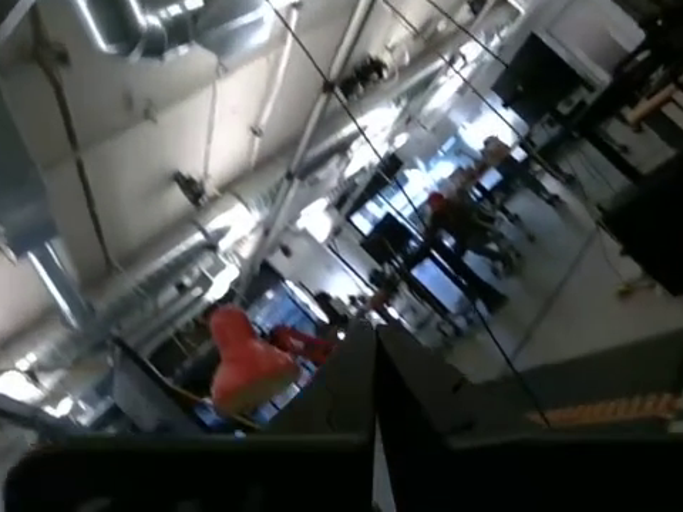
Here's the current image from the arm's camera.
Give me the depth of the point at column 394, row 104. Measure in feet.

16.5 feet

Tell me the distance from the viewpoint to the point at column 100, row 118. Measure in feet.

9.5 feet

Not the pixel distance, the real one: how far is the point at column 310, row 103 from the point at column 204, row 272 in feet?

6.9 feet

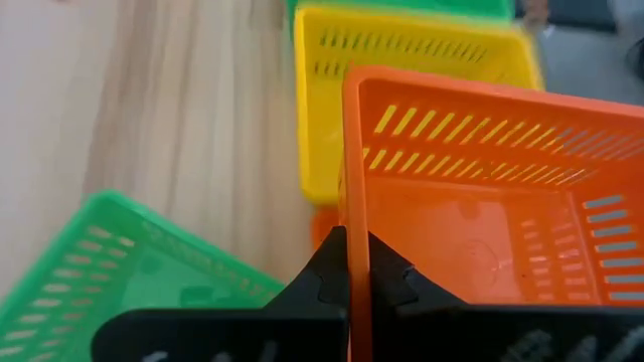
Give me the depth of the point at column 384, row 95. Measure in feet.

0.4 feet

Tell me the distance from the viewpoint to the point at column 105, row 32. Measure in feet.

0.7 feet

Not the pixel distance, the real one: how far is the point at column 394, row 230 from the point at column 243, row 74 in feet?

0.5 feet

